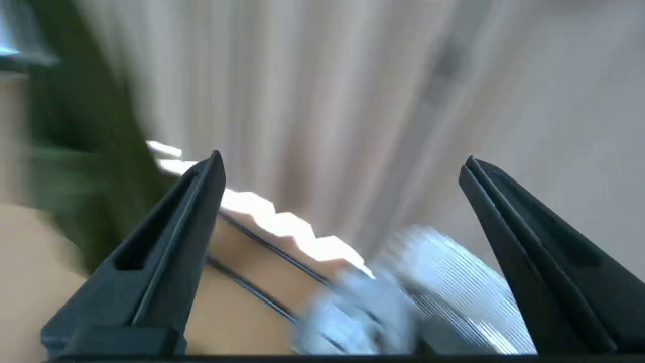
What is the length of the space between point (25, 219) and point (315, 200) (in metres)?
0.875

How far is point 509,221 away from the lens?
141mm

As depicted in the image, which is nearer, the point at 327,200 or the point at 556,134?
the point at 556,134

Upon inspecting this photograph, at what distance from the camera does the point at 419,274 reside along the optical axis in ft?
2.420

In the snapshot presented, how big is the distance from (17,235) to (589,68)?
1.435 m

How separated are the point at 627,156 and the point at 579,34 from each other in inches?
10.47

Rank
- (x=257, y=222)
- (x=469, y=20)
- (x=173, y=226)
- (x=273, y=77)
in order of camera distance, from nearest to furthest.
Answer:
(x=173, y=226)
(x=469, y=20)
(x=273, y=77)
(x=257, y=222)

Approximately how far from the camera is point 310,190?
1.036 meters

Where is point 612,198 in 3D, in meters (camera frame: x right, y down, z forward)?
(0.613, 0.029, 0.687)

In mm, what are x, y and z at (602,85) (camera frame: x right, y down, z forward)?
(494, -174, 572)

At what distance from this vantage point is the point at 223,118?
985mm

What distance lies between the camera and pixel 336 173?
95.7cm

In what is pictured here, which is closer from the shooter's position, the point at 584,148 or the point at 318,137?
the point at 584,148

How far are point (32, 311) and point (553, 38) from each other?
4.237ft

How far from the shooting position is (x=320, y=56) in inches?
28.68

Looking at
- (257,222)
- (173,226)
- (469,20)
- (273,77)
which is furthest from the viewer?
(257,222)

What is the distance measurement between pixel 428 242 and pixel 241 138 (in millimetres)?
595

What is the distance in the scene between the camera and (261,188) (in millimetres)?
1120

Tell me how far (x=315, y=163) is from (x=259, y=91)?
10.01 inches

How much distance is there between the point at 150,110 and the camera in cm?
112.1

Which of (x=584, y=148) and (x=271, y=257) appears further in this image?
(x=271, y=257)

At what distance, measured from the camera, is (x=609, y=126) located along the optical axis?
23.84 inches

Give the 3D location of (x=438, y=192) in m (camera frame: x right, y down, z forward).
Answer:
(0.296, 0.020, 0.827)
